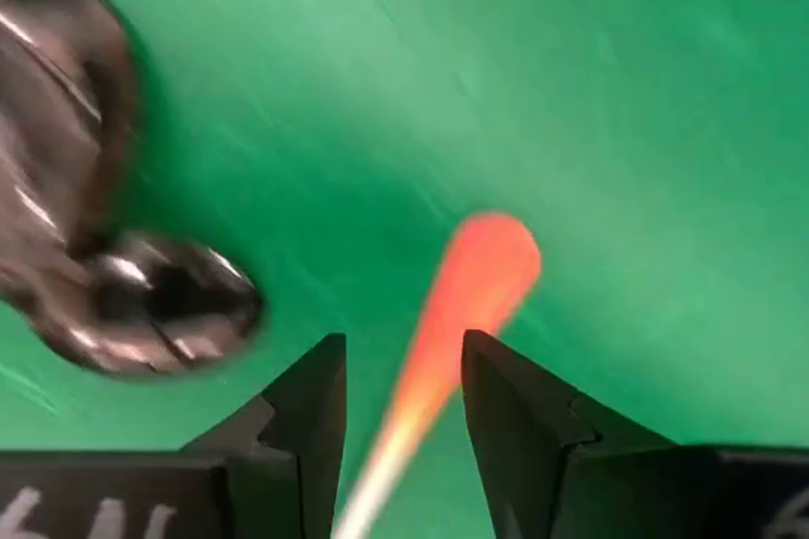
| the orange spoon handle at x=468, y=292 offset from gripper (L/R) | 0.022 metres right |
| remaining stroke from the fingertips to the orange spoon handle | 0.028 metres |
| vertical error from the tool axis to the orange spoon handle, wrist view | 0.003 metres up |
